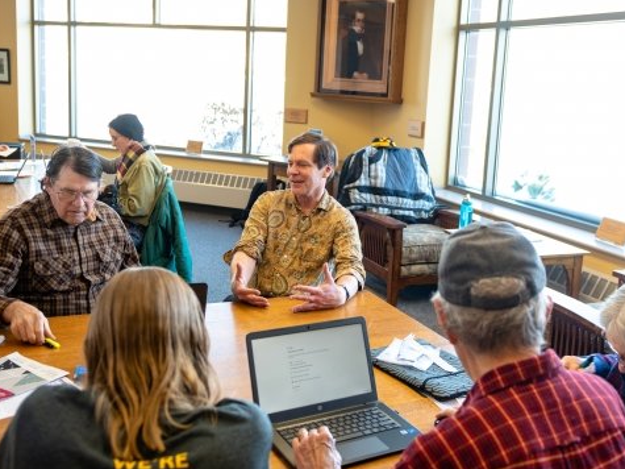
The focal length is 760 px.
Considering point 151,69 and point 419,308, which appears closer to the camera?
point 419,308

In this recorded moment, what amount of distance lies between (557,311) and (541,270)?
1.67m

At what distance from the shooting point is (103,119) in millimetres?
8159

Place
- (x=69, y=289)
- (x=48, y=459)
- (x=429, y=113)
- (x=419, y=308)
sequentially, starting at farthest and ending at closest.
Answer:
1. (x=429, y=113)
2. (x=419, y=308)
3. (x=69, y=289)
4. (x=48, y=459)

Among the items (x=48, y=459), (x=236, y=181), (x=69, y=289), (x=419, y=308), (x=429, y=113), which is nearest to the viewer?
(x=48, y=459)

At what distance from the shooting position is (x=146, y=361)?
3.68 feet

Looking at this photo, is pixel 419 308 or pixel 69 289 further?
pixel 419 308

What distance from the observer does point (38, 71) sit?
8216mm

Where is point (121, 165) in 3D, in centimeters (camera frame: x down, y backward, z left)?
(-38, -419, 104)

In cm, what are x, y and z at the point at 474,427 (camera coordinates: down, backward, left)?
(28, -112, -24)

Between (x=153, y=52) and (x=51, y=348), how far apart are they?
6.34 metres

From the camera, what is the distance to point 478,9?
5.67 meters

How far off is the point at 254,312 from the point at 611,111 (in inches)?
124

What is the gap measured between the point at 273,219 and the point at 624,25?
9.33ft

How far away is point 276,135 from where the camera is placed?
24.8 feet

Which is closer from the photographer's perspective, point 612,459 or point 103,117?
point 612,459

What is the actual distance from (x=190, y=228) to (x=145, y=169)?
316cm

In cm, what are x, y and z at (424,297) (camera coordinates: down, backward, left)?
(41, -504, -74)

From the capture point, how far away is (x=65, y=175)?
7.31ft

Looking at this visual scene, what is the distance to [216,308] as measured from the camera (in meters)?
2.38

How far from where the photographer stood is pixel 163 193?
12.4 feet

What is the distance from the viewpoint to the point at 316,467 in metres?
1.40

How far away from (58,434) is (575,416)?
75 cm
